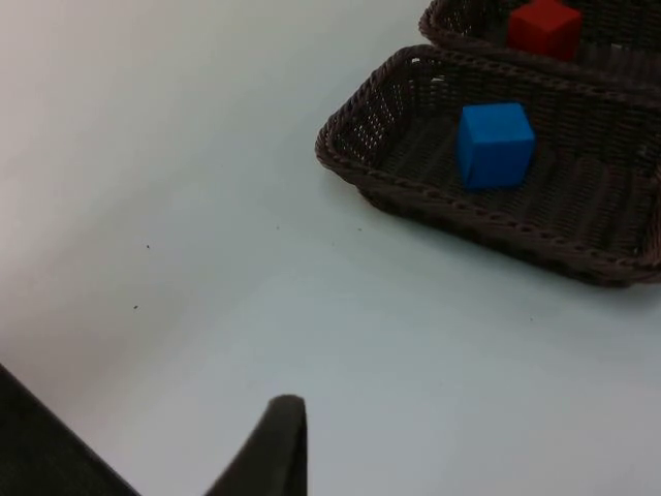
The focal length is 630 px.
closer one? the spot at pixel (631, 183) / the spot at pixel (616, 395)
The spot at pixel (616, 395)

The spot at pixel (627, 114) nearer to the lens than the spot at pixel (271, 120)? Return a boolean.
True

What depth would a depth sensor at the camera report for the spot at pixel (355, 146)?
558 mm

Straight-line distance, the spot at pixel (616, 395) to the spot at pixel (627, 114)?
248 mm

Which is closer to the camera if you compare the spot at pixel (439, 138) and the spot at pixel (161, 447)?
The spot at pixel (161, 447)

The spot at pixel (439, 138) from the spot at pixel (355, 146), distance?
90 mm

